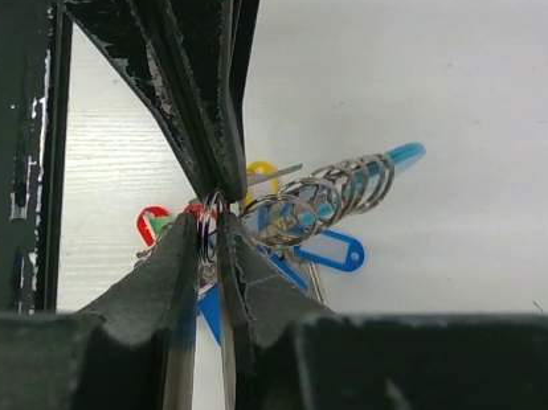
Question: Which object, the spot at (73, 253) or the spot at (245, 254), has more distance to the camera? Tell me briefly.
Answer: The spot at (73, 253) is deeper.

Question: is the spot at (395, 218) closer than 68 cm to the camera
(Y/N)
Answer: Y

Question: i need the depth for the spot at (483, 29)
Tell me briefly.
Answer: The camera is 37.2 cm from the spot at (483, 29).

Question: camera to the spot at (320, 53) distance pls
Tell me briefly.
Answer: Around 36.1 cm.

Question: the depth at the spot at (507, 245)? Tell me briefly.
Answer: 35.2 cm.

Question: From the spot at (73, 253), how far is the spot at (395, 218)? Tell me briefly.
Answer: Estimated: 21.2 cm.

